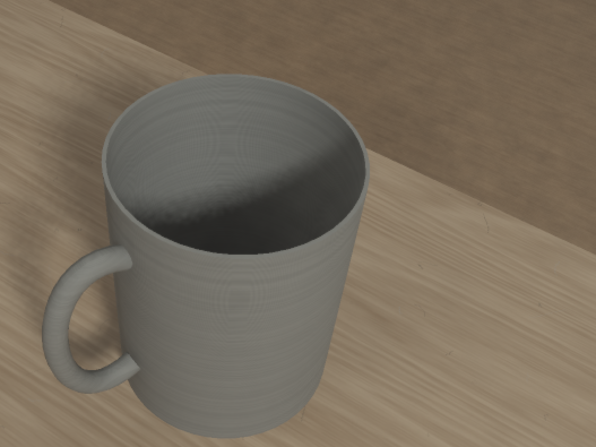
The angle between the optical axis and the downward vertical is 43°.
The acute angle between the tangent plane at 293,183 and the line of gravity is 0°.
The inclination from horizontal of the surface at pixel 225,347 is 90°.
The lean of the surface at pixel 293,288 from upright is 0°.
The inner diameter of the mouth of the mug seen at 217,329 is 97 mm.
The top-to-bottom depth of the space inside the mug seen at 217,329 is 121 mm.
